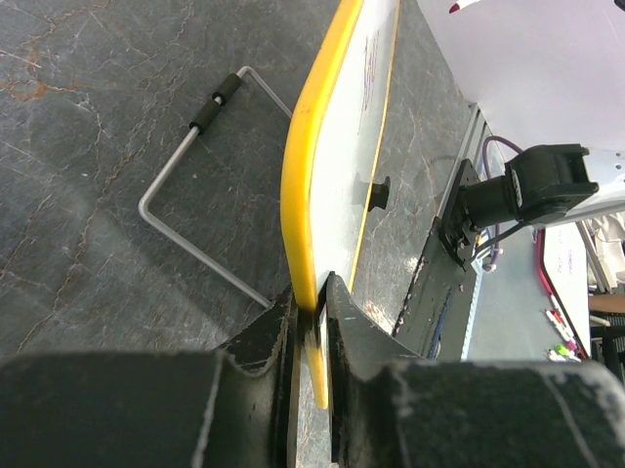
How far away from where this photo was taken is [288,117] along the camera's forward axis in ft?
1.045

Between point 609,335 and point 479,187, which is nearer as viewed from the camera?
point 479,187

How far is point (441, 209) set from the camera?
50.4cm

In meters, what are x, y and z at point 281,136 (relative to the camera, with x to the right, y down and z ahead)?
(-0.030, -0.080, 0.307)

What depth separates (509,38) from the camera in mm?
645

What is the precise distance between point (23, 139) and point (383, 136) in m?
0.339

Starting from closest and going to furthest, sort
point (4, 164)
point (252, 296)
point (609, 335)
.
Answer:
point (4, 164) < point (252, 296) < point (609, 335)

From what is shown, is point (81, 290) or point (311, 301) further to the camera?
point (81, 290)

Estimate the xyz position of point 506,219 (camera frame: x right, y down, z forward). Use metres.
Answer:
(0.253, -0.020, 0.513)

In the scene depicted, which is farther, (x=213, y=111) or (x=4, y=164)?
(x=213, y=111)

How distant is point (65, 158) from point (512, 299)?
0.628 metres

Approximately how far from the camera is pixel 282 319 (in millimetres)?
101

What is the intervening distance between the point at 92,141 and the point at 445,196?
43.6 cm

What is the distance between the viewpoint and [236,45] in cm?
29.5

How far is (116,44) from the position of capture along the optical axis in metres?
0.222

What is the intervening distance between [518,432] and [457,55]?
0.774 metres

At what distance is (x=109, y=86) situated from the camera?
213 millimetres

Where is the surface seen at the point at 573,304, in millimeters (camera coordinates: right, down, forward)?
(582, 159, 865)

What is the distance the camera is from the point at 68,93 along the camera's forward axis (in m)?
0.196

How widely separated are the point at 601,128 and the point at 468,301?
1.605ft

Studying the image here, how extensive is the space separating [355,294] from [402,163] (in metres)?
0.197

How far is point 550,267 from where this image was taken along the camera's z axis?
796 mm

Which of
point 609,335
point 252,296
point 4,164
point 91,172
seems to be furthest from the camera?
point 609,335
